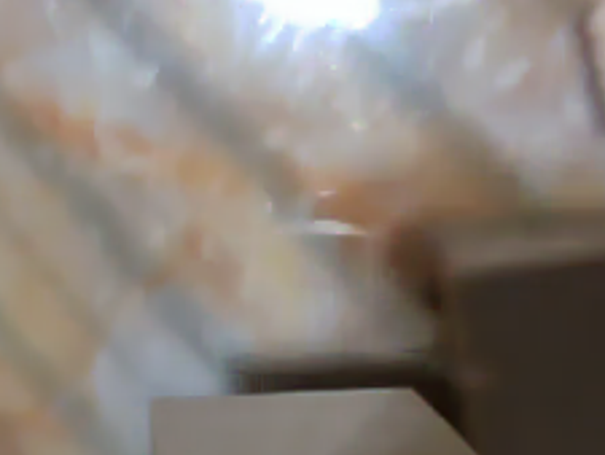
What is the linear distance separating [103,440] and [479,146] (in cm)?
13.5

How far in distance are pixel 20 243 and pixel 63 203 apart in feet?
0.058

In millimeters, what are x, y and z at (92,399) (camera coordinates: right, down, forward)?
(-61, 51, 351)

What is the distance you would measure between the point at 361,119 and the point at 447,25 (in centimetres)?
3.3

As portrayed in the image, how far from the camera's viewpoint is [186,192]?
1.125 ft

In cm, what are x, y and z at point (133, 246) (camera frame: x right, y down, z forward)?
(-4.8, 0.5, 34.5)

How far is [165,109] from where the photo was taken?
13.41 inches

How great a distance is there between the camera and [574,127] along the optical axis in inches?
13.26

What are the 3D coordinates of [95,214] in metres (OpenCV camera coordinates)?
(-0.059, -0.004, 0.345)

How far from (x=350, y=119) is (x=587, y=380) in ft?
0.322

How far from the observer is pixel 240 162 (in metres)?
0.341

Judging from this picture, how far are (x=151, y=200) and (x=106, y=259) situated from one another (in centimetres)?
2.2

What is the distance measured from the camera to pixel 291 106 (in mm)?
339

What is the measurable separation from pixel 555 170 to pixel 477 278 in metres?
0.069

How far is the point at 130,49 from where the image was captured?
0.339 m

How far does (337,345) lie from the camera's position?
346 mm

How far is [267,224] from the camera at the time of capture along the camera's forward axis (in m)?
0.343

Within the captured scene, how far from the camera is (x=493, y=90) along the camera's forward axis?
1.104 feet
